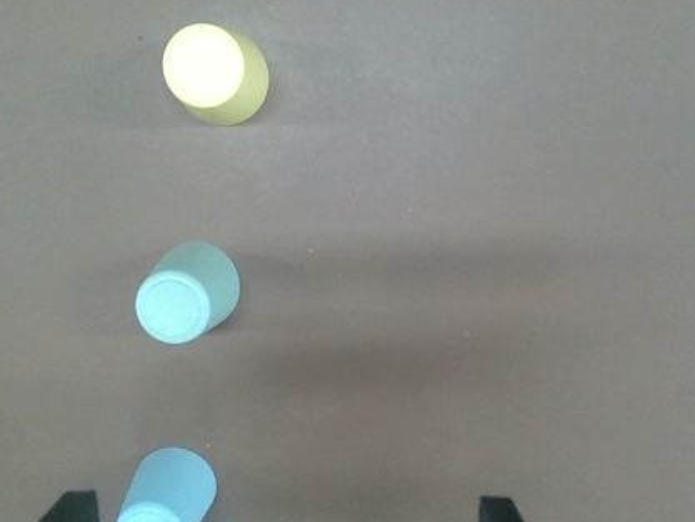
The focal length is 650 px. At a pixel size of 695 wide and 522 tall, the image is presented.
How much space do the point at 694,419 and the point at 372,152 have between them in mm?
377

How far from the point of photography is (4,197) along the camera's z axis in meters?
0.544

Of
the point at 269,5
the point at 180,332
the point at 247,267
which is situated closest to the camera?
the point at 180,332

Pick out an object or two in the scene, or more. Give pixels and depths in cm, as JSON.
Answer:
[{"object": "light blue cup", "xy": [167, 509], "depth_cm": 48.7}]

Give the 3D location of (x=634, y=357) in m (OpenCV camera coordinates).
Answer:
(0.253, 0.086, 0.570)

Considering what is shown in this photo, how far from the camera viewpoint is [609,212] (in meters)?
0.548

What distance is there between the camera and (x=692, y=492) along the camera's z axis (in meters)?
0.593

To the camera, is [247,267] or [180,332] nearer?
[180,332]

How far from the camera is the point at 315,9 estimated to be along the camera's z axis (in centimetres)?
52.0

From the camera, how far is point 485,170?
54.2cm

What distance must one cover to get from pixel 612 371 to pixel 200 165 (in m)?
0.401

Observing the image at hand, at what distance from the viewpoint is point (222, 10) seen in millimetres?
519

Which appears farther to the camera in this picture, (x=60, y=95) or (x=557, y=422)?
(x=557, y=422)

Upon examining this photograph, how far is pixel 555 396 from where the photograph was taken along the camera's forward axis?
576mm

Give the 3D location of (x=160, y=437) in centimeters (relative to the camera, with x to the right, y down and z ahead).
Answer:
(-17.1, 16.2, 58.2)

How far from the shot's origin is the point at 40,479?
588mm

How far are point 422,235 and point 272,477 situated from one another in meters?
0.261

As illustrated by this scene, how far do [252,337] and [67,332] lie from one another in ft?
0.540
